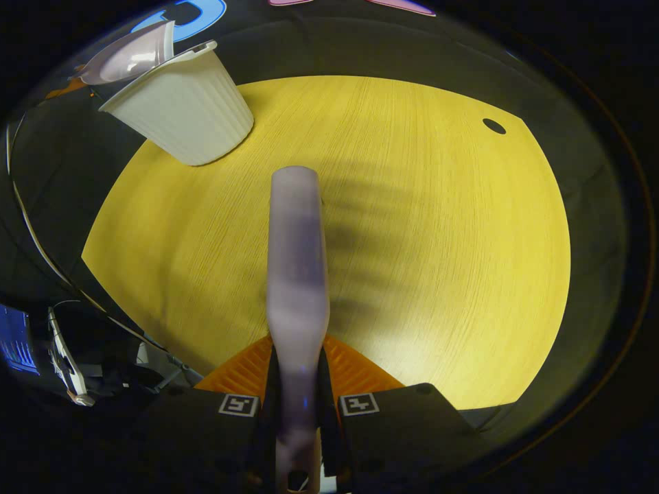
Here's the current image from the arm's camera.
From the viewpoint of this photo, the spot at (153, 209) is 0.280m away.
From the look of it, the spot at (447, 184) is 0.231m from the camera.
Along the camera's viewing axis, the spot at (228, 294) is 0.225m out.
The picture puts the spot at (388, 129) at a depth of 0.266m.
